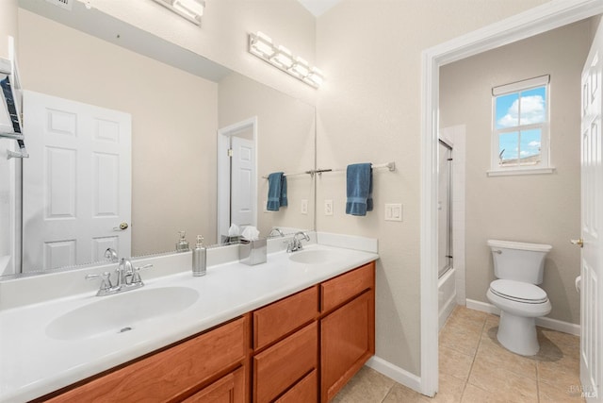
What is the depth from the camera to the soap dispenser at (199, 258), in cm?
126.8
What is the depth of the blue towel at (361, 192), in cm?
173.2
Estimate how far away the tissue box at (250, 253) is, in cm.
147.3
